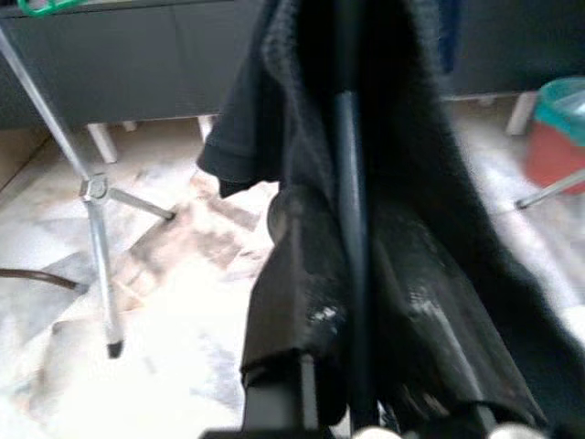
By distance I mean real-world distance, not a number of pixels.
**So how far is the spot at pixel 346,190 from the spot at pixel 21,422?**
922 mm

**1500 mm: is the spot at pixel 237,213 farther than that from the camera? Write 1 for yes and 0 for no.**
0

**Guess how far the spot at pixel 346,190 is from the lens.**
72 mm

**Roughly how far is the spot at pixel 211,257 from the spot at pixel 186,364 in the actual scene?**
296 mm

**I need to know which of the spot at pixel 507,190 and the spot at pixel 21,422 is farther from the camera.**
the spot at pixel 507,190

